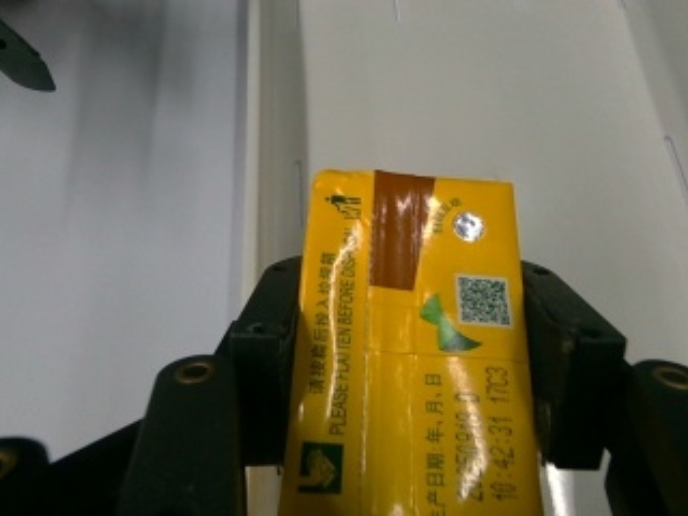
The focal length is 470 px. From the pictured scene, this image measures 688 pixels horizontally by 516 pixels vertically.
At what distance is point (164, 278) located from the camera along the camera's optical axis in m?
0.207

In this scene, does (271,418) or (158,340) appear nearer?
(271,418)

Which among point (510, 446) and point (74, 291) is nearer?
point (510, 446)

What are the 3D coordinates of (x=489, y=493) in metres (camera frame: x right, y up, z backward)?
(0.022, -0.036, -0.070)

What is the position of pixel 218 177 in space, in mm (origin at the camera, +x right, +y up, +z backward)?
(-60, 38, -224)

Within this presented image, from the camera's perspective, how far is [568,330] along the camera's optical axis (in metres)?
0.070

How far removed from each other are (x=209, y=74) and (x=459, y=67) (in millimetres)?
130

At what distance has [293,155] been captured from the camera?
0.217 m

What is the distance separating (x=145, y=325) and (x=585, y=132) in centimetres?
21.8

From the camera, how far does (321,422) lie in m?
0.075

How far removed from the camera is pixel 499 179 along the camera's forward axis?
8.33 inches

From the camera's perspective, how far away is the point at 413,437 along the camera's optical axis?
0.074 metres

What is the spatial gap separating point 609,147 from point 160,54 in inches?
9.22

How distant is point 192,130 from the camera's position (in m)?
0.235

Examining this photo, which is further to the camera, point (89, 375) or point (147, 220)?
point (147, 220)

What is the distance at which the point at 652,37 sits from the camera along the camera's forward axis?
23.1 cm

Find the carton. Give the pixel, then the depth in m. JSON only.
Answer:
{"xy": [409, 355], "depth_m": 0.080}
